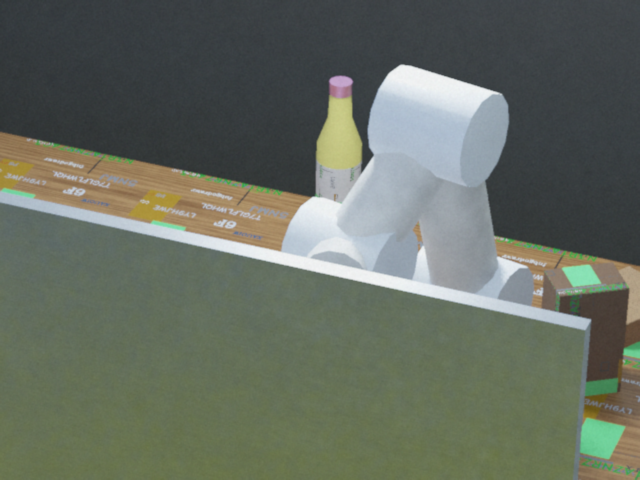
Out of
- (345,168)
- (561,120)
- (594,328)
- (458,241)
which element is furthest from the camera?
(561,120)

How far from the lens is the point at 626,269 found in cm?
355.3

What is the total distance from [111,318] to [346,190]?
85.3cm

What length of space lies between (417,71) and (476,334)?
45.1 cm

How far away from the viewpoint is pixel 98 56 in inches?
166.08

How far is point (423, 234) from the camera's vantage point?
3123 millimetres

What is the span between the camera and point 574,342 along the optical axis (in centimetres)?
262.7

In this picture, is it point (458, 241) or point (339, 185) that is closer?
point (458, 241)

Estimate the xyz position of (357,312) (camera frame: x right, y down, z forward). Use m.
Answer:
(0.037, 0.072, 2.705)

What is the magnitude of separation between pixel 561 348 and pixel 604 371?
0.725m

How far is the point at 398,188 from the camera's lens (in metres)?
3.007

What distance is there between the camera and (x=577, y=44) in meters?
3.902

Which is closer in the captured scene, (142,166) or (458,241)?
(458,241)

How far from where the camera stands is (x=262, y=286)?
107.56 inches

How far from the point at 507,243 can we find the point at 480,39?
409mm

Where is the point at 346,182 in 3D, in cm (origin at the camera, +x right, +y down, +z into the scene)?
(3.5, -7.7, 361.9)

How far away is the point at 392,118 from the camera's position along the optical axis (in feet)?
9.797

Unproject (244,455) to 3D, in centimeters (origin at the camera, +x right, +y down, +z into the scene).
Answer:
(-7.9, 22.6, 284.7)

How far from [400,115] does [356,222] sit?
136 mm

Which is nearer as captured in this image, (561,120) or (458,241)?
(458,241)

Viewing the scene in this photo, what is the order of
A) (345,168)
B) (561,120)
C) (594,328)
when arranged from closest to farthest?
(594,328)
(345,168)
(561,120)

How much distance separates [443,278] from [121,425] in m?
0.467

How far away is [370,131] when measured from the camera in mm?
3005
